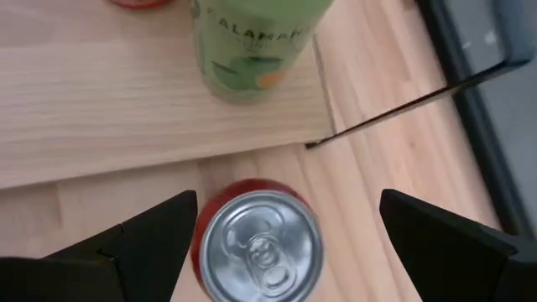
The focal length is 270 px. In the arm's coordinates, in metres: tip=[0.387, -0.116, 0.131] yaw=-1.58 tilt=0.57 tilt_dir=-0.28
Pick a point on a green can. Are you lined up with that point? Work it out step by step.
Green can: at (252, 42)
Going straight down, the gripper lands at: (285, 199)
Gap right in the image ≈ -0.018 m
Gap up in the image ≈ 0.068 m
Image right, in the arm's axes = (cos(yaw), sin(yaw)) = (cos(-1.58), sin(-1.58)) = (-0.009, -1.000)
Image up, in the arm's axes = (-sin(yaw), cos(yaw)) = (1.000, -0.009)
Move = gap right × image right + gap up × image up = -0.018 × (-0.009, -1.000) + 0.068 × (1.000, -0.009) = (0.068, 0.017) m
Target = tip + move = (0.387, -0.116) + (0.068, 0.017) = (0.455, -0.099) m
Distance to move = √(0.068² + 0.017²) = 0.070 m
Lined up (within 0.02 m)? 0.070 ≥ 0.02, so no
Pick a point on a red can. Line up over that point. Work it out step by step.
Red can: at (261, 244)
Going straight down, the gripper lands at: (285, 199)
Gap right in the image ≈ -0.011 m
Gap up in the image ≈ -0.019 m
Image right, in the arm's axes = (cos(yaw), sin(yaw)) = (cos(-1.58), sin(-1.58)) = (-0.009, -1.000)
Image up, in the arm's axes = (-sin(yaw), cos(yaw)) = (1.000, -0.009)
Move = gap right × image right + gap up × image up = -0.011 × (-0.009, -1.000) + (-0.019) × (1.000, -0.009) = (-0.019, 0.011) m
Target = tip + move = (0.387, -0.116) + (-0.019, 0.011) = (0.368, -0.105) m
Distance to move = √((-0.019)² + 0.011²) = 0.022 m
Lined up already (within 0.02 m)? 0.022 ≥ 0.02, so no
